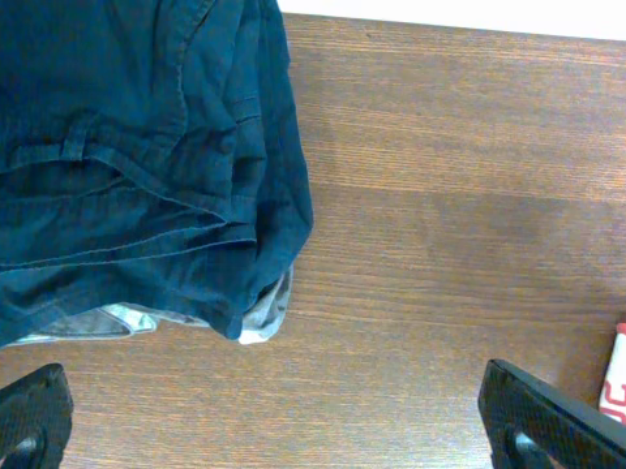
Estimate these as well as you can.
Order the surface at (x=269, y=103) and the surface at (x=197, y=222) by distance to the camera: which is closest? -> The surface at (x=197, y=222)
Order the surface at (x=445, y=91) and the surface at (x=142, y=446) by distance to the camera: which is closest? -> The surface at (x=142, y=446)
Order the surface at (x=390, y=296) and the surface at (x=4, y=22) by distance to the camera: which is closest? -> The surface at (x=4, y=22)
Distance of the surface at (x=394, y=403) from camera < 16 in? Write 1 for yes and 0 for no. -> 1
Estimate the true distance between the surface at (x=269, y=103) and the surface at (x=142, y=446). Use inches. -> 10.0 in
